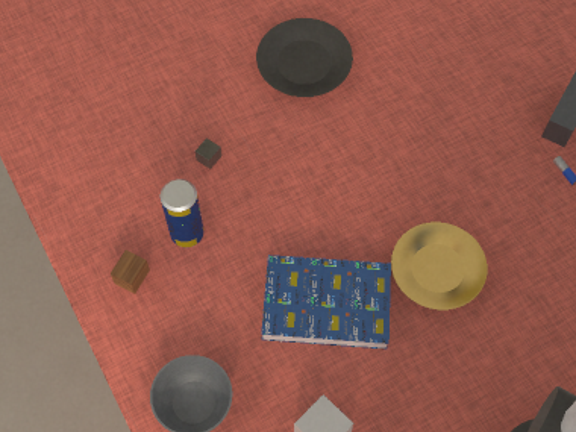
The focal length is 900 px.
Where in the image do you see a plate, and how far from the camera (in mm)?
[438,266], 1381 mm

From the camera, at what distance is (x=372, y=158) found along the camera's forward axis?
1.468m

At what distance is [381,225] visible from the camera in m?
1.415

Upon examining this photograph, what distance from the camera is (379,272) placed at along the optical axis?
1.352 m

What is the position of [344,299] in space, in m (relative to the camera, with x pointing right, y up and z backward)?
(0.084, -0.123, -1.333)

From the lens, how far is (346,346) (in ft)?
4.358

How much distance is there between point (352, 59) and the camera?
1.529 m

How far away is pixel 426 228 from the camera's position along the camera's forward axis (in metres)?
1.398

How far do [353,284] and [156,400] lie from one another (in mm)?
333

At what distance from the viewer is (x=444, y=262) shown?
1384 millimetres

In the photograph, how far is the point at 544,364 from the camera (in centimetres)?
131.9

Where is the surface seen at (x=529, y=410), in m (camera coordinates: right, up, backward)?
(0.342, -0.275, -1.290)
